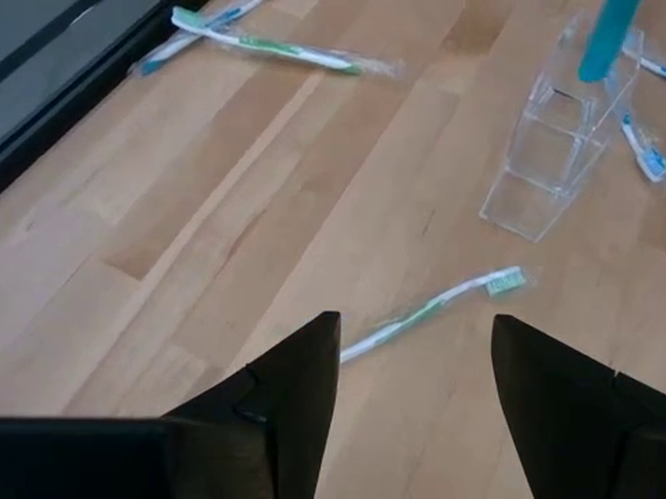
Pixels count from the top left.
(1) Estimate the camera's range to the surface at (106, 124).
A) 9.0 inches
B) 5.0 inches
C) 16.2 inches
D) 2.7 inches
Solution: C
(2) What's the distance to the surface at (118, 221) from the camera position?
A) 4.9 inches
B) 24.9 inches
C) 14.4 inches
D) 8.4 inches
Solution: C
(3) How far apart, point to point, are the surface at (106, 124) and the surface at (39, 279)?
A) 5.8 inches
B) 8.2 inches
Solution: A
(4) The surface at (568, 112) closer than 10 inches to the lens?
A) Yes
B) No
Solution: B
